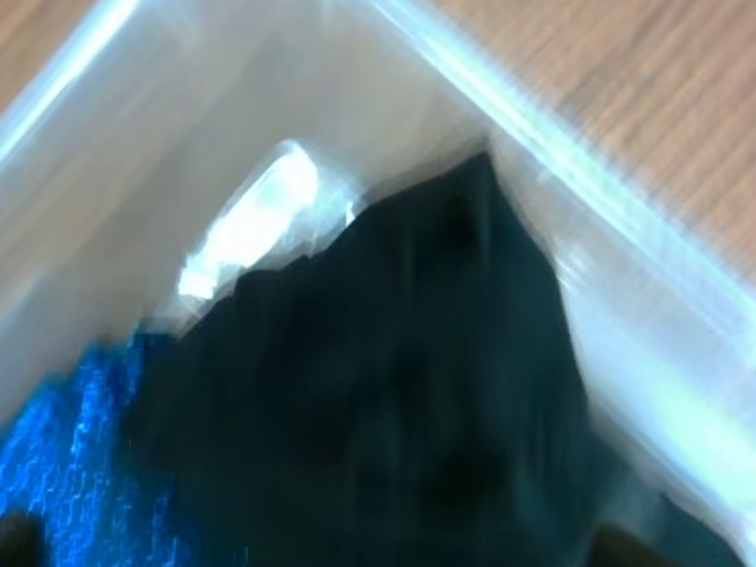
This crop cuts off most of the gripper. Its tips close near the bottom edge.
Determine whether the gripper is lined up with the blue cloth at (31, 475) to a tolerance of 5 centimetres. True or false?
false
Is the container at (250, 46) within a radius of 10 centimetres around the gripper fingertips? True or false?
false
After going 20 centimetres forward, am I still short of the blue cloth? True or false?
false
